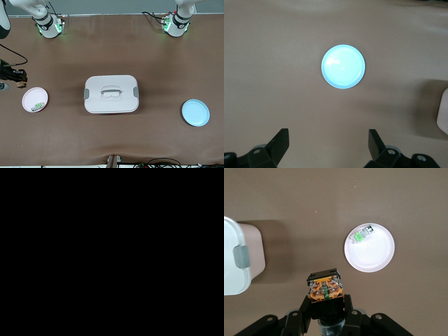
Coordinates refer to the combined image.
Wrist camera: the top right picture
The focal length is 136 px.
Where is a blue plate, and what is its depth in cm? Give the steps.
Position in the image: (343, 66)
Endpoints: (321, 66), (365, 66)
Apparent span = 365 − 321 = 44 px
Real span ≈ 18.9 cm
Distance = focal length × real span ÷ apparent span = 136 × 18.9 ÷ 44 = 58.4 cm
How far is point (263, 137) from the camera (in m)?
0.676
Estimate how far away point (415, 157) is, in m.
0.098
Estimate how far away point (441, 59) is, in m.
0.555
